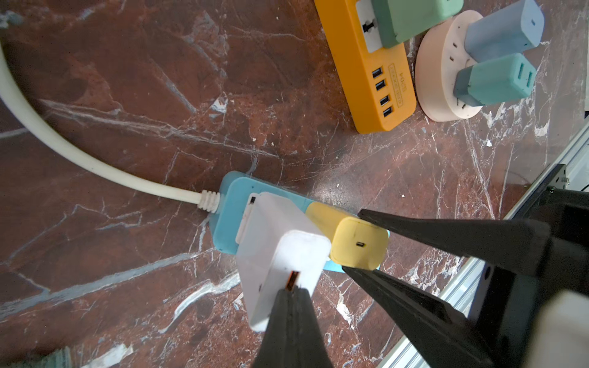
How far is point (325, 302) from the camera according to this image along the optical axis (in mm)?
217

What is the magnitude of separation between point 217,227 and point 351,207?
0.452ft

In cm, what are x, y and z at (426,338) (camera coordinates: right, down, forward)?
(6.2, 6.7, 9.6)

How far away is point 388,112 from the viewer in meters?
0.18

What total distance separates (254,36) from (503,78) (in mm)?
213

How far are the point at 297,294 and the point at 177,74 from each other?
145 mm

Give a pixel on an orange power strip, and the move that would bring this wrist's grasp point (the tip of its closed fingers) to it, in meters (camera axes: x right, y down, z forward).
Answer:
(370, 72), offset (0.062, -0.133, 0.069)

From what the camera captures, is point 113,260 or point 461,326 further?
point 113,260

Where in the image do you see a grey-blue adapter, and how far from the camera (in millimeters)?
[503, 28], 185 millimeters

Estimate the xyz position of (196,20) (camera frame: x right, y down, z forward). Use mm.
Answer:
(-64, -101, 136)

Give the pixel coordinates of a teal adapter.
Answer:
[491,82]

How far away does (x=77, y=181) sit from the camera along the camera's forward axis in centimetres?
12.2

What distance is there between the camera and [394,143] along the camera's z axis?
22.9cm

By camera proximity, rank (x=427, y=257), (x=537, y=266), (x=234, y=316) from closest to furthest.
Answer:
(x=537, y=266) < (x=234, y=316) < (x=427, y=257)

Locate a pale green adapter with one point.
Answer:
[411, 19]

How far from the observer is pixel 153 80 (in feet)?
0.43

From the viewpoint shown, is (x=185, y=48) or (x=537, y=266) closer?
(x=537, y=266)

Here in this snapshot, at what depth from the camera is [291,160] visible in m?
0.18

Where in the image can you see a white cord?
(63, 143)

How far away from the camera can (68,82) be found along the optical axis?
0.376ft

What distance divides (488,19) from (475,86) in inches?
2.41

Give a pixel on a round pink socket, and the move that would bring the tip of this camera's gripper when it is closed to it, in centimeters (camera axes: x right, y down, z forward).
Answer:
(439, 83), offset (14.7, -14.5, 11.2)

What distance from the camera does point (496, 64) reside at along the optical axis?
18.3 centimetres
